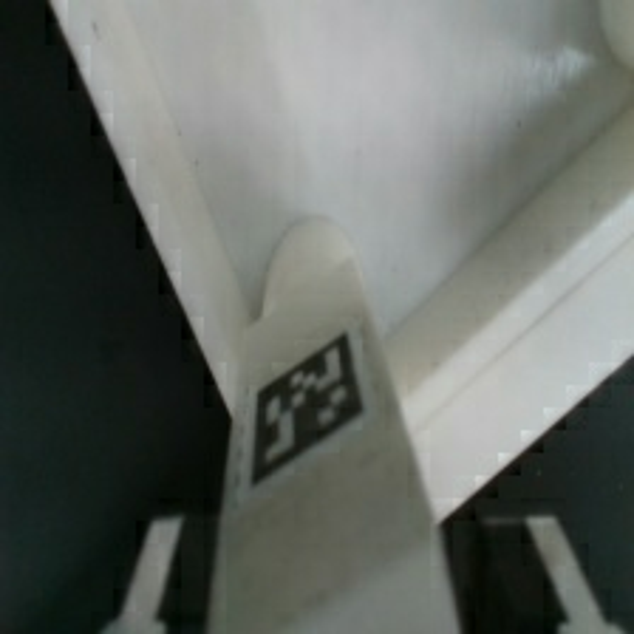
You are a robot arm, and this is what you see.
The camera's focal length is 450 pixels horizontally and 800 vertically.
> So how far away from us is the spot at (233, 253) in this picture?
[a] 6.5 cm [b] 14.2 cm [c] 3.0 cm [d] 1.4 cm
[b] 14.2 cm
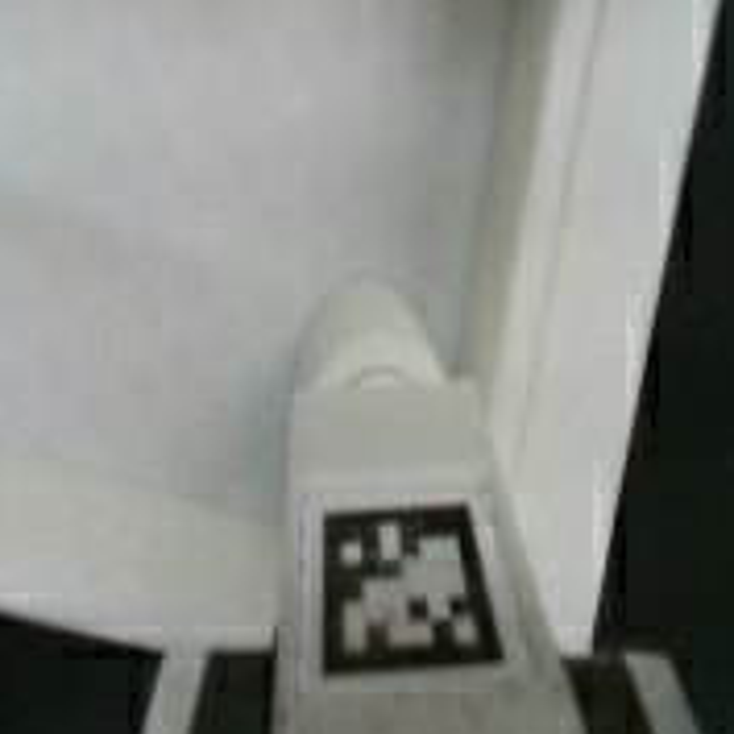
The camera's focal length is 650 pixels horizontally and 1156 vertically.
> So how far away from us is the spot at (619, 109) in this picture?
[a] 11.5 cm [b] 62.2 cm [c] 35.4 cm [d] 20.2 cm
[a] 11.5 cm
